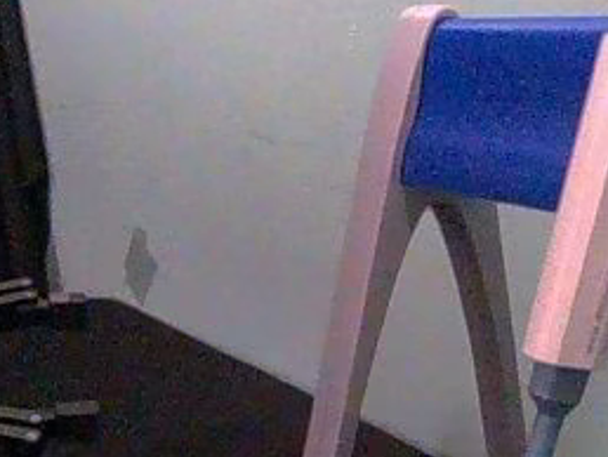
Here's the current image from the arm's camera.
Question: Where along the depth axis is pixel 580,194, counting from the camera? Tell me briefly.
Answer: The z-distance from the camera to pixel 580,194 is 29 cm.

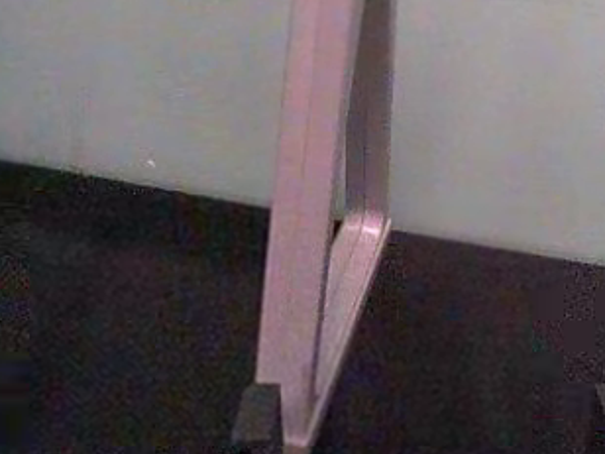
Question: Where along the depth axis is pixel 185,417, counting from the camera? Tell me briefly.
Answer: The z-distance from the camera to pixel 185,417 is 33 cm.

